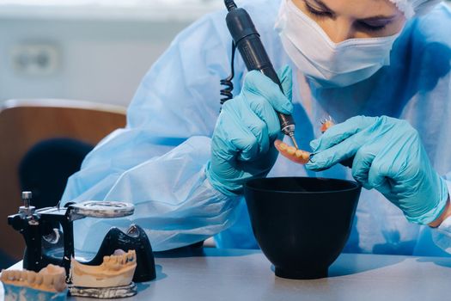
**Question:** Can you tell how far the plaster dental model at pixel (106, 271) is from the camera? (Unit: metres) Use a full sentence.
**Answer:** From where the picture was taken, the plaster dental model at pixel (106, 271) is about 1.15 m away.

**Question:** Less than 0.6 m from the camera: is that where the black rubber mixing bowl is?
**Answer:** no

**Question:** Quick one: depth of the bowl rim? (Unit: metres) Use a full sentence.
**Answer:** The distance between the lens and the bowl rim is 1.19 m.

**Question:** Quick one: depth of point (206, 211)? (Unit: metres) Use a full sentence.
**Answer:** The estimated depth of point (206, 211) from the camera is 1.38 m.

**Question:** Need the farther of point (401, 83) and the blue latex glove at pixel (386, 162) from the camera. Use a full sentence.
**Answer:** Given point (401, 83) and the blue latex glove at pixel (386, 162), the farther one from the lens is point (401, 83).

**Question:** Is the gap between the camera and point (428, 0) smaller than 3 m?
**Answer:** yes

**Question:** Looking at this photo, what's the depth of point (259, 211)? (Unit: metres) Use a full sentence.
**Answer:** From where the picture was taken, point (259, 211) is about 1.21 m away.

